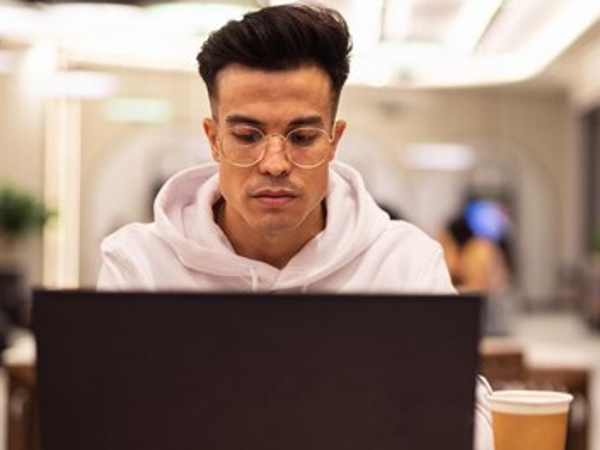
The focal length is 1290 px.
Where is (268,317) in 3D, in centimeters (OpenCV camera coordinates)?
(-3, 10, 138)

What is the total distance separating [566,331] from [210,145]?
56.6 feet

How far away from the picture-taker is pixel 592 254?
64.3 ft

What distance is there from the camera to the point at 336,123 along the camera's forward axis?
226 centimetres

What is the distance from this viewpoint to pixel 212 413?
1.39m

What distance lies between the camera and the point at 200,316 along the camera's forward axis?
1.39 m

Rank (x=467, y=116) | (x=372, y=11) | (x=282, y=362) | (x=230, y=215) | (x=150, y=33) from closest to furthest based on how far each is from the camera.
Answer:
(x=282, y=362) < (x=230, y=215) < (x=372, y=11) < (x=150, y=33) < (x=467, y=116)

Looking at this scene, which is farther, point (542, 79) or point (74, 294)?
point (542, 79)

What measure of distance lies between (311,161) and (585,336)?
16310 millimetres

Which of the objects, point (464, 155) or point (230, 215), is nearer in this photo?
point (230, 215)

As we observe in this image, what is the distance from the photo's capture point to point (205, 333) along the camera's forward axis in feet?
4.55

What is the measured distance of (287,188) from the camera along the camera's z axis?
2.09 meters

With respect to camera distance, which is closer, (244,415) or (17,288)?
(244,415)

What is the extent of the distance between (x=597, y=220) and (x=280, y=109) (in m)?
19.7

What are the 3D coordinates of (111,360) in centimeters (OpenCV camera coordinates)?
(-20, 14, 140)

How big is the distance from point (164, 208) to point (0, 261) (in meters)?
17.7

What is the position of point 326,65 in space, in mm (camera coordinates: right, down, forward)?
(43, -260, 2117)

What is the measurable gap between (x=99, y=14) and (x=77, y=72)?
972 millimetres

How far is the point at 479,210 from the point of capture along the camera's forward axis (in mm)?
25056

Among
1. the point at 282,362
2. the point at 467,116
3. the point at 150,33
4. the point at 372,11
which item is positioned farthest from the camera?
the point at 467,116

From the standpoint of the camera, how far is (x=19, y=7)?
15.5 meters

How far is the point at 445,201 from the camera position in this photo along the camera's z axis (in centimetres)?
2583

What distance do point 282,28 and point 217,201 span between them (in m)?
0.38
